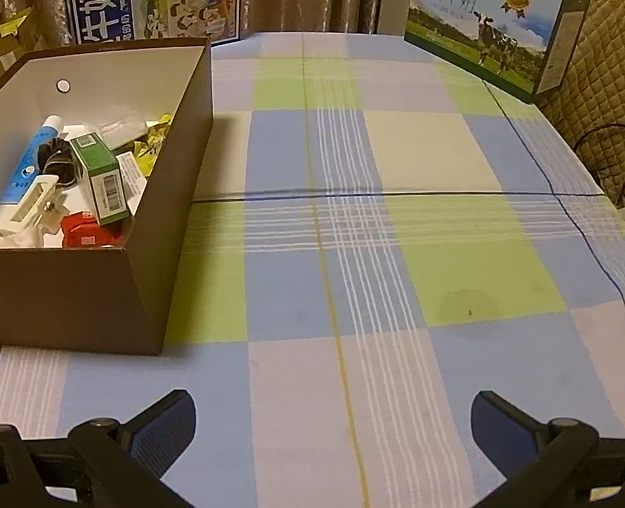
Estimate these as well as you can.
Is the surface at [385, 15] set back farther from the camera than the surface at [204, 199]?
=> Yes.
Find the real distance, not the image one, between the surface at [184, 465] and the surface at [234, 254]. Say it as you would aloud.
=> Twenty centimetres.
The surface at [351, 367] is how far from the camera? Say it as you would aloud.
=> Thirty-five centimetres.
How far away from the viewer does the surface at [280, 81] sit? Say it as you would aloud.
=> Sixty-five centimetres.
